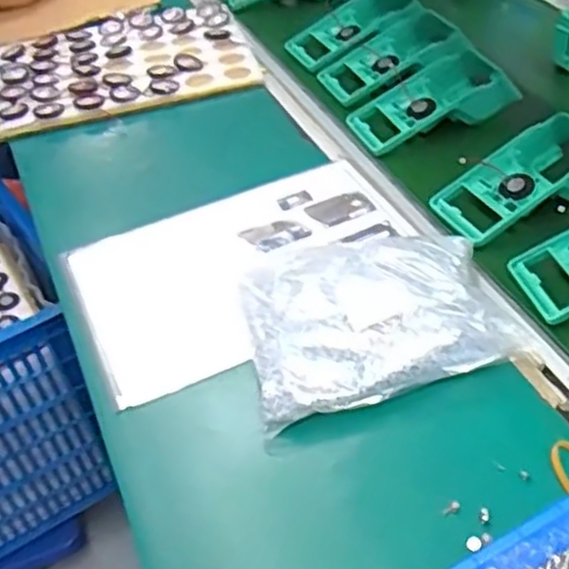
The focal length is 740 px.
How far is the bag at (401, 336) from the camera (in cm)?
59.8
